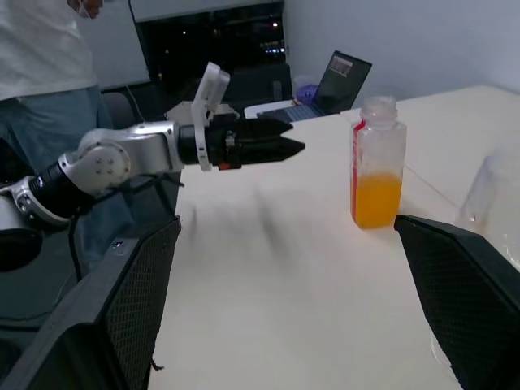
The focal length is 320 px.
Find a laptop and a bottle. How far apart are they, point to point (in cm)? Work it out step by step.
Laptop: pixel (345, 75), depth ~ 112.1 cm
Bottle: pixel (378, 138), depth ~ 34.6 cm
Difference in the image plane ~ 40.6 cm
Depth difference = 112.1 - 34.6 = 77.5 cm
Distance = sqrt(difference in the image plane**2 + depth difference**2) = sqrt(40.6**2 + 77.5**2) = 87.5 cm
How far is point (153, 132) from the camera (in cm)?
35.4
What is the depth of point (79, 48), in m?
0.915
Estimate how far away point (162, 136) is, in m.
0.353
